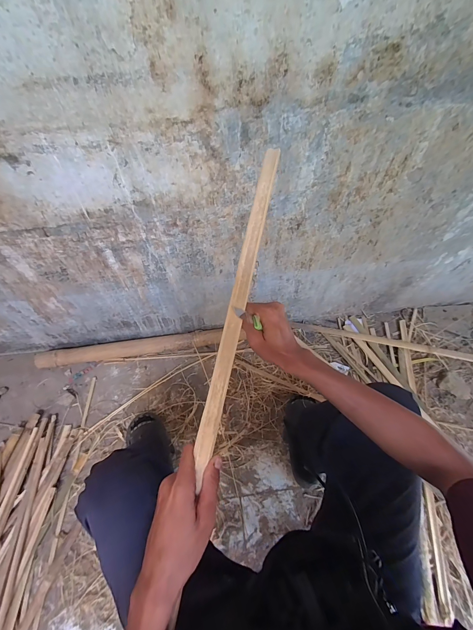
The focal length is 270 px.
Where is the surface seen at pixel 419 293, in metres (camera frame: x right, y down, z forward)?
(0.779, -0.090, 1.155)

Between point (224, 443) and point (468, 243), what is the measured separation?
1.079 metres

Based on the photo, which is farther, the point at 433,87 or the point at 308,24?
the point at 433,87

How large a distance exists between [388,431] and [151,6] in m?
0.716

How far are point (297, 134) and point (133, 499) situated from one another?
72.8 centimetres

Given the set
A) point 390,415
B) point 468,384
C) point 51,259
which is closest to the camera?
point 390,415

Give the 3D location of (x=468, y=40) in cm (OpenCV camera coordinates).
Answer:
(40.9, -48.4, 47.7)

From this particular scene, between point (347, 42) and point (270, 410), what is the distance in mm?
976

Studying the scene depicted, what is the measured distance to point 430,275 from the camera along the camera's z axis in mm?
1056

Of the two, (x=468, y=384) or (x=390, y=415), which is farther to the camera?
(x=468, y=384)

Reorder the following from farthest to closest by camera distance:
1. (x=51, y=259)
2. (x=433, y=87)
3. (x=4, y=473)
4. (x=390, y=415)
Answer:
1. (x=4, y=473)
2. (x=51, y=259)
3. (x=433, y=87)
4. (x=390, y=415)

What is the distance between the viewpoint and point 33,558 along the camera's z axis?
2.579 ft

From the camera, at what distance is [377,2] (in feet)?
1.386

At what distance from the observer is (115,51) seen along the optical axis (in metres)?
0.432

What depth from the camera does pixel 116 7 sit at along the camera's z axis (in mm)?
393

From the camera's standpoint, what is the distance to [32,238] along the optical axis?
27.44 inches

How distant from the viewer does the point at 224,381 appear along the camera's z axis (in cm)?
35.8

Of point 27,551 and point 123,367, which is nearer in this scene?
point 27,551

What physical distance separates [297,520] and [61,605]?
2.261ft

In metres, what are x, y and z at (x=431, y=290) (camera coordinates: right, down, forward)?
(0.824, -0.104, 1.147)

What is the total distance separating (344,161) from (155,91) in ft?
1.391

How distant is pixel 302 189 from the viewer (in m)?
0.677

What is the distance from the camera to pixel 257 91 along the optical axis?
1.632 ft
